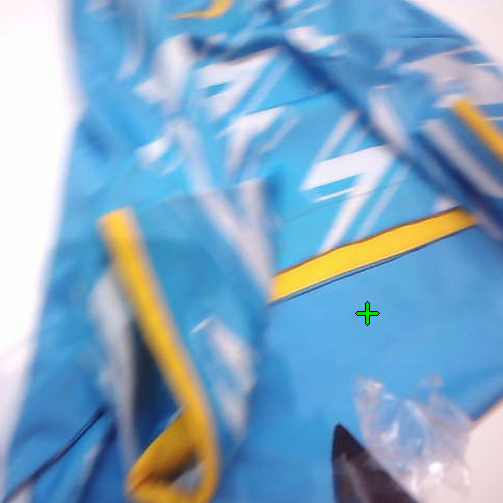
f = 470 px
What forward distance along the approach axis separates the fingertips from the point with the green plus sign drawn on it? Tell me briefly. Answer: 0.17 m forward.
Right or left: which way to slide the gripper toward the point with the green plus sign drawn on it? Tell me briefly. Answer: Should be right.
